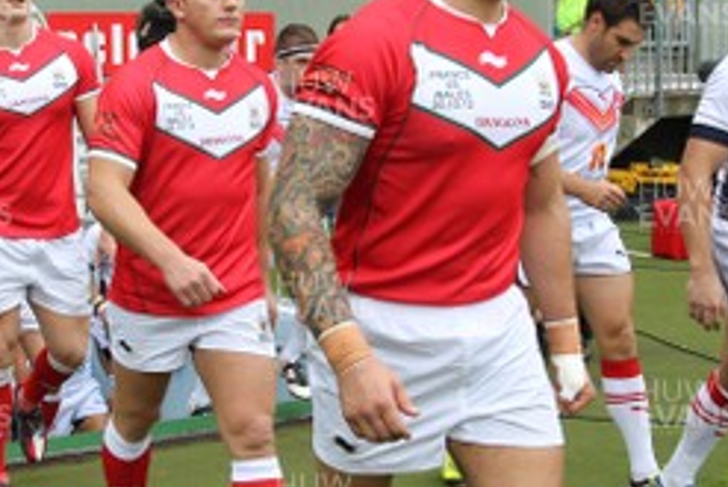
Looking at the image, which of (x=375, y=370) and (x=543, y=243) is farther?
(x=543, y=243)

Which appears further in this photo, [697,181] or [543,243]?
[697,181]

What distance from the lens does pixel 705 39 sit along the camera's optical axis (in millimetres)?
16582

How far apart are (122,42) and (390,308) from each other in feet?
32.9

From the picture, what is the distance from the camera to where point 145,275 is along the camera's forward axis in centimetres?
513

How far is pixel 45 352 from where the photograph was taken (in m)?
6.63

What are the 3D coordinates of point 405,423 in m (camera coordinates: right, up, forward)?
(0.09, -0.37, 3.33)

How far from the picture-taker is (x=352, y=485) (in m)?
3.91

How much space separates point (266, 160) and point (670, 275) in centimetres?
799

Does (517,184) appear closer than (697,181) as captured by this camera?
Yes

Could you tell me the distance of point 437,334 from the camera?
12.2 ft

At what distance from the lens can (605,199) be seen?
635 centimetres

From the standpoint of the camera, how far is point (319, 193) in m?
3.55

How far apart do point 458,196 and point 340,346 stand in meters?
0.53

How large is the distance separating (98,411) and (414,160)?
208 inches

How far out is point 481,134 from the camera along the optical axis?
3.65 meters

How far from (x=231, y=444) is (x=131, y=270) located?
2.25ft

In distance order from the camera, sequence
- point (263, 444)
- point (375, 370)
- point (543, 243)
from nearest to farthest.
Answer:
point (375, 370) < point (543, 243) < point (263, 444)

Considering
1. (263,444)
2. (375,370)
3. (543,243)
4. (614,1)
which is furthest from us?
(614,1)

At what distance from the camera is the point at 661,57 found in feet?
53.0

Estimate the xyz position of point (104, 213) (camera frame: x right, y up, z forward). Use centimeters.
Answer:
(-79, 9, 484)

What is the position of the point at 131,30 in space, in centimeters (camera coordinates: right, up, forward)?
(-197, 179, 1347)

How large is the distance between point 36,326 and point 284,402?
1.66 meters
